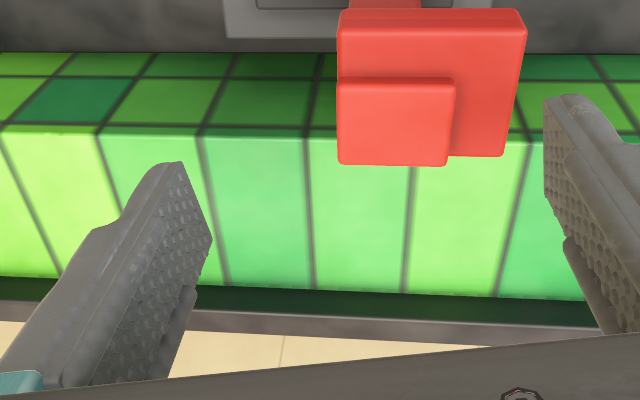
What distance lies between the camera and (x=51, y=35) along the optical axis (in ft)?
1.091

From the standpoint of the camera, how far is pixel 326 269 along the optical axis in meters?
0.307

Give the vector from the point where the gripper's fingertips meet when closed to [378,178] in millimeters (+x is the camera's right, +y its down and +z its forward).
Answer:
(16, -4, 113)

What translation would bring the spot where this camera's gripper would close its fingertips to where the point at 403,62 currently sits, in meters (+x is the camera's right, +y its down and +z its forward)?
(0.012, -0.032, 0.005)

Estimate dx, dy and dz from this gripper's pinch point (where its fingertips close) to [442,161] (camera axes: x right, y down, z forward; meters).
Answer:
(0.026, -0.005, 0.017)

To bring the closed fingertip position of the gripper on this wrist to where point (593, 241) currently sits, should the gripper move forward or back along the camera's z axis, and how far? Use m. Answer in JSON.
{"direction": "back", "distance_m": 0.040}

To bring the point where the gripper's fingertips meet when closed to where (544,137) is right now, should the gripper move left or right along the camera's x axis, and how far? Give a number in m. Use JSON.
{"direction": "right", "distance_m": 0.044}

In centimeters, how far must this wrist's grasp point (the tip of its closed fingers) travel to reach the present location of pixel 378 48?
3.6

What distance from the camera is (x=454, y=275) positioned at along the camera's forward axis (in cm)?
30.2

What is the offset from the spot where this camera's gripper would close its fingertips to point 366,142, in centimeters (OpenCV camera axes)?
(0.3, -1.1, 1.6)

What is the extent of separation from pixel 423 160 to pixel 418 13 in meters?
0.043

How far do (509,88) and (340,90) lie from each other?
0.048 m

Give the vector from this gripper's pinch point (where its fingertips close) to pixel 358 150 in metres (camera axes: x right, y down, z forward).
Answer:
(0.000, -0.008, 0.018)

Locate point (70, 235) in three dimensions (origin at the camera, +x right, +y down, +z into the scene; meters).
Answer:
(-0.138, 0.020, 0.309)

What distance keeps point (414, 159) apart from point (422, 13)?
0.042 meters

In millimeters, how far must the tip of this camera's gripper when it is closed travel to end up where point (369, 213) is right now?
128

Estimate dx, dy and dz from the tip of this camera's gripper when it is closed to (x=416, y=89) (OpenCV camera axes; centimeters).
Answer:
(1.6, -2.4, 0.4)

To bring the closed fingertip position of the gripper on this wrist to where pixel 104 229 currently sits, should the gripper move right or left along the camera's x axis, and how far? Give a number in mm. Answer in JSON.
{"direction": "left", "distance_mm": 61}

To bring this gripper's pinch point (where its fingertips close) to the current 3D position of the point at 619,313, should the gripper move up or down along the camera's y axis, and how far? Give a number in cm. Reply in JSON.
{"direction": "down", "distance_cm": 2.8}

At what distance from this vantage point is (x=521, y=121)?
260 millimetres
